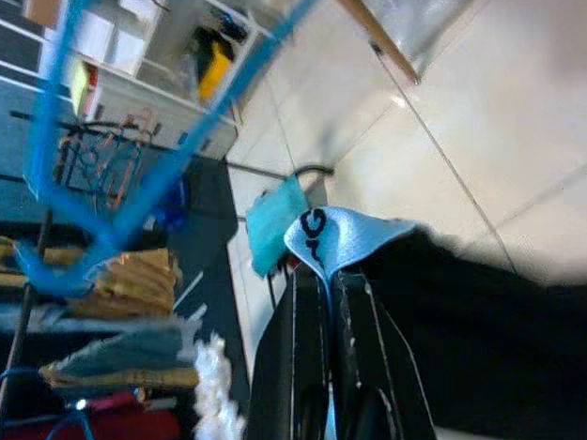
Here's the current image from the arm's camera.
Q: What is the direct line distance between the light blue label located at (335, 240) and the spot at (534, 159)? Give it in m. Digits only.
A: 0.910
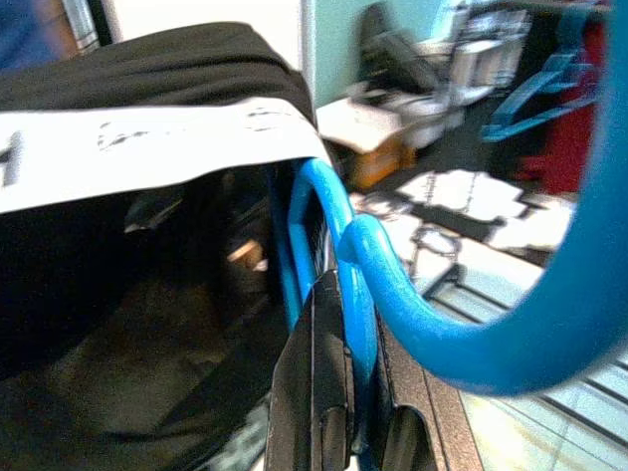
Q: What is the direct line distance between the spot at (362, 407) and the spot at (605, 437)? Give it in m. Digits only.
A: 1.106
